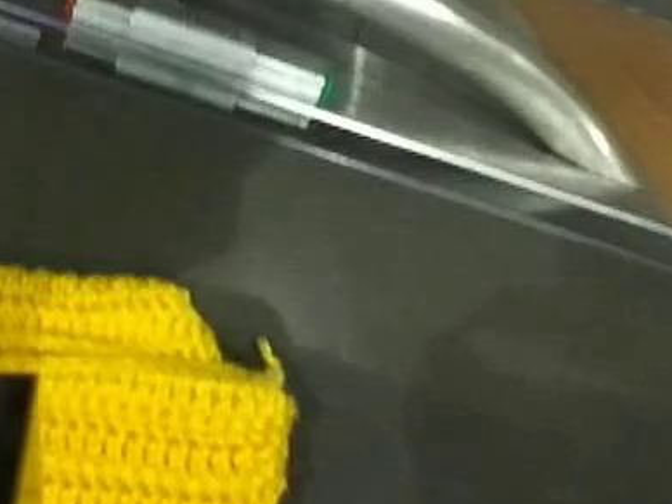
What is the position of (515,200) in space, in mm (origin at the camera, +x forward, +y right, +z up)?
(454, 60, 18)

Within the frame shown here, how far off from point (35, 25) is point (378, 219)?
0.441 ft

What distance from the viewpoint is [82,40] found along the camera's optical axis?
0.432m

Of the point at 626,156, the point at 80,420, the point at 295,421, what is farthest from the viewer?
the point at 626,156

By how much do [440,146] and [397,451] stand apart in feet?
0.374

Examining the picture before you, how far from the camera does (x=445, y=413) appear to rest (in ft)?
1.544

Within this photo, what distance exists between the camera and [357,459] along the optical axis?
18.78 inches

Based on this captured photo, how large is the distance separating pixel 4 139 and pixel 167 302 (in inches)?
3.09

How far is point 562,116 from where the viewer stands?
513 millimetres

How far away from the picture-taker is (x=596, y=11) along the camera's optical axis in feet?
4.010

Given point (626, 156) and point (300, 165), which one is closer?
point (300, 165)

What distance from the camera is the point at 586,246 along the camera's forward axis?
0.447 m

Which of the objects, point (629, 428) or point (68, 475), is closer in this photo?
point (68, 475)

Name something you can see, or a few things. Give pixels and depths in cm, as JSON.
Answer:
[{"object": "yellow towel", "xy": [141, 454], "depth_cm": 42.1}]

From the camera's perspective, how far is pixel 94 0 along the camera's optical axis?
1.483ft

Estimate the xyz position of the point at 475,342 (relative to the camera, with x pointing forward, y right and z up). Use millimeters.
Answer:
(459, 48, -32)

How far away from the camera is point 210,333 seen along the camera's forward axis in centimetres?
45.2

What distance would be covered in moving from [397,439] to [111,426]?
0.113m
